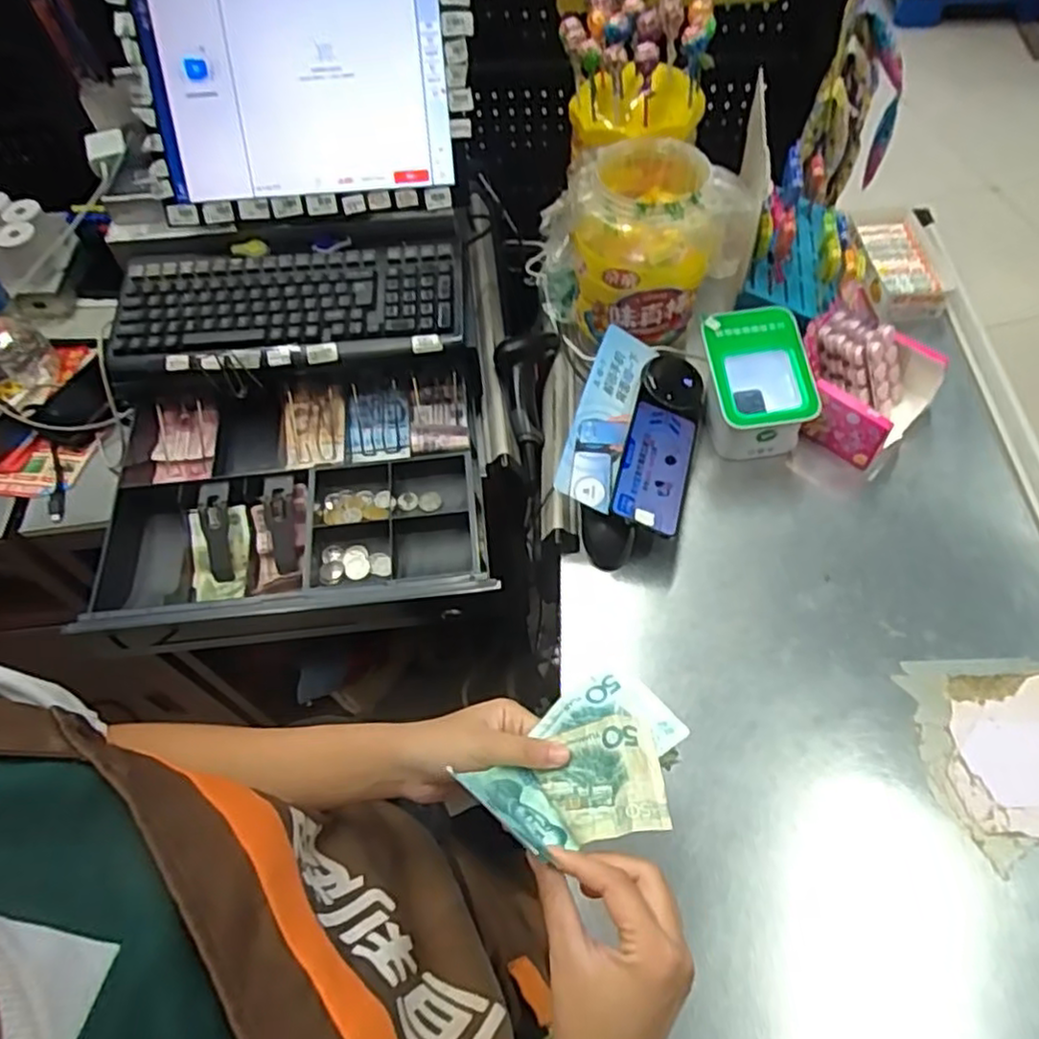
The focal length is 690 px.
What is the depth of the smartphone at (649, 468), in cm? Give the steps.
Opposite edges: (670, 410), (641, 526)
Physical size across the view ~ 12.5 cm
Apparent size = sqrt((670 - 641)**2 + (526 - 410)**2) = 120 px
Depth = focal length * physical size / apparent size = 690 * 12.5 / 120 = 71.9 cm
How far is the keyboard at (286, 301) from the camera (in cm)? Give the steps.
Opposite edges: (117, 308), (463, 288)
Physical size across the view ~ 39.4 cm
Apparent size = sqrt((463 - 117)**2 + (308 - 288)**2) = 347 px
Depth = focal length * physical size / apparent size = 690 * 39.4 / 347 = 78.3 cm
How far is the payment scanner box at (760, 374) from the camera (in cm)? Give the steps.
Opposite edges: (760, 307), (760, 458)
Physical size across the view ~ 17.2 cm
Apparent size = 458 - 307 = 151 px
Depth = focal length * physical size / apparent size = 690 * 17.2 / 151 = 78.6 cm
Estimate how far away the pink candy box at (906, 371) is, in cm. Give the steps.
Opposite edges: (808, 325), (932, 403)
Physical size across the view ~ 16.9 cm
Apparent size = sqrt((932 - 808)**2 + (403 - 325)**2) = 146 px
Depth = focal length * physical size / apparent size = 690 * 16.9 / 146 = 79.9 cm
